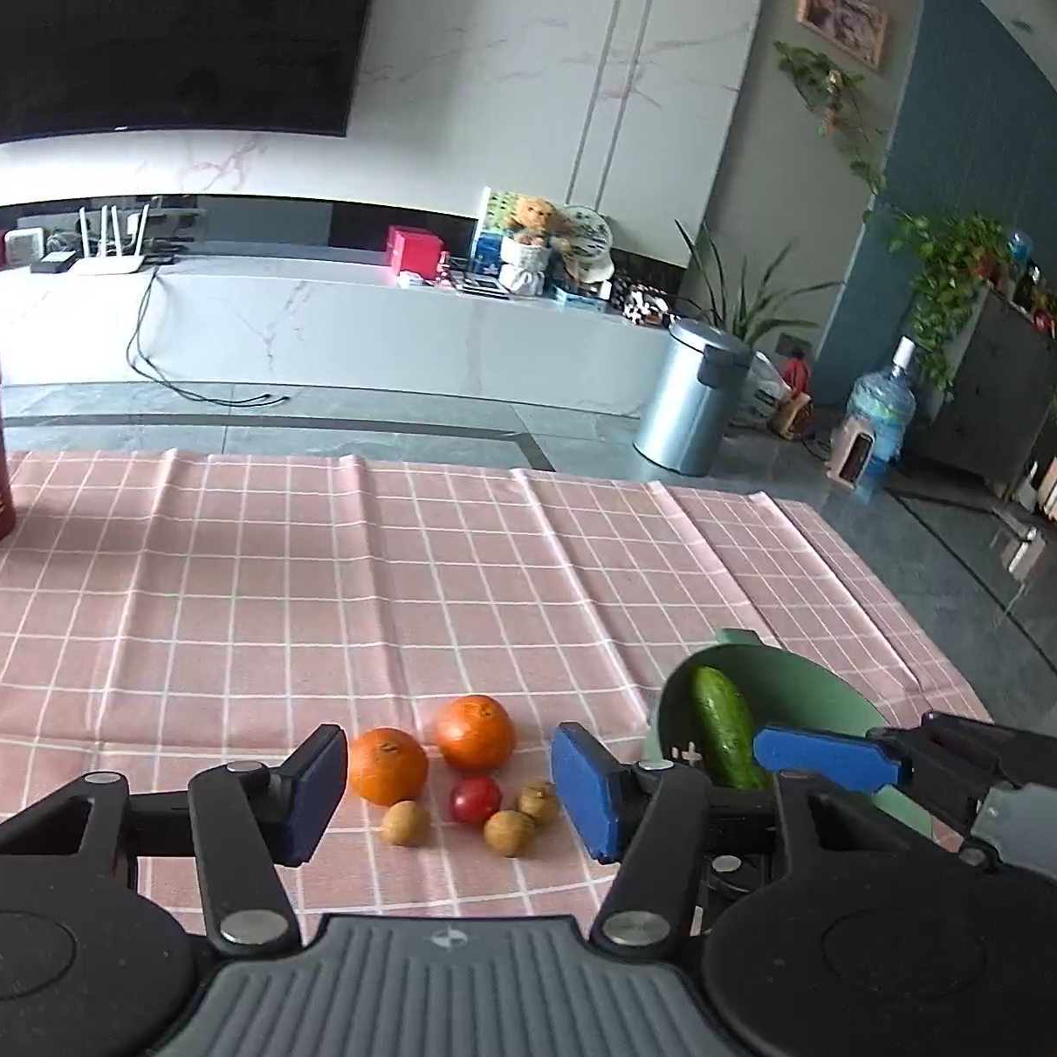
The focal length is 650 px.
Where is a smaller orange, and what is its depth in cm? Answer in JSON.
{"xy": [388, 765], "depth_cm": 32.3}
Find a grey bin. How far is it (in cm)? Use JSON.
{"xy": [689, 411], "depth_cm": 160.9}
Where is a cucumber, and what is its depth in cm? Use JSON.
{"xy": [728, 726], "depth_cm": 33.6}
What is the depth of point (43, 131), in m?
1.134
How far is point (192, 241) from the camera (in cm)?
156.4
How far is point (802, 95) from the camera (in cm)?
151.9
